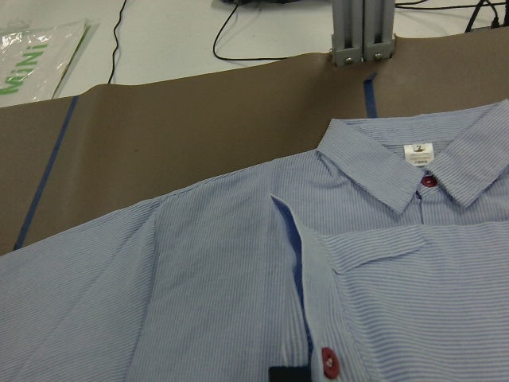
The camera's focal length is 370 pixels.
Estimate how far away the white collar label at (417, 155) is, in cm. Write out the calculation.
True size ≈ 2.7 cm
Edges: (404, 156), (433, 154)
Size in the image = √((433 − 404)² + (156 − 154)²) = 29 px
Distance from the camera = focal length × true size ÷ size in the image = 370 × 2.7 ÷ 29 = 34.4 cm
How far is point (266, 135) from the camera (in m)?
0.412
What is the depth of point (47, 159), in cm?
47.7
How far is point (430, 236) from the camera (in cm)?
31.0
